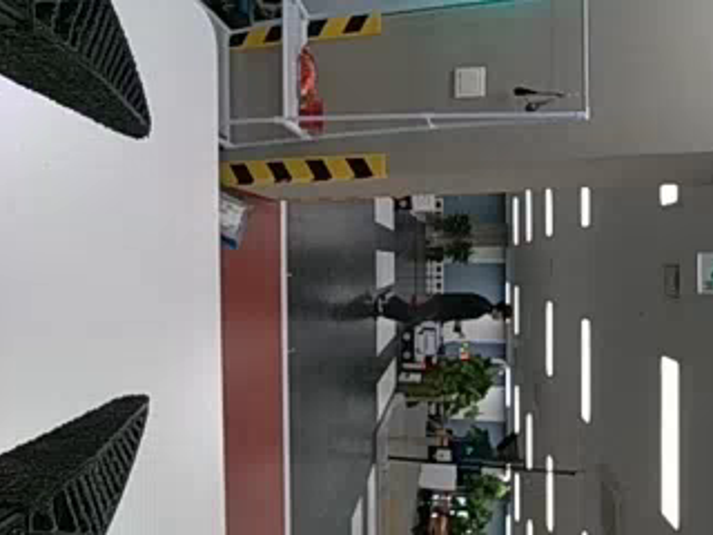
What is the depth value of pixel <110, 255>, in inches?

17.0 in.

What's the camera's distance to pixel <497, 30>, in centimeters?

201.7 cm.

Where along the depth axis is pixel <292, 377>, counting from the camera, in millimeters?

3366 mm.

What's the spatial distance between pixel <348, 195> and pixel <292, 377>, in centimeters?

138.8 cm.

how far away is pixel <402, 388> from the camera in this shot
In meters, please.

8.888 m.

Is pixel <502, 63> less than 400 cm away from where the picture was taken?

Yes.

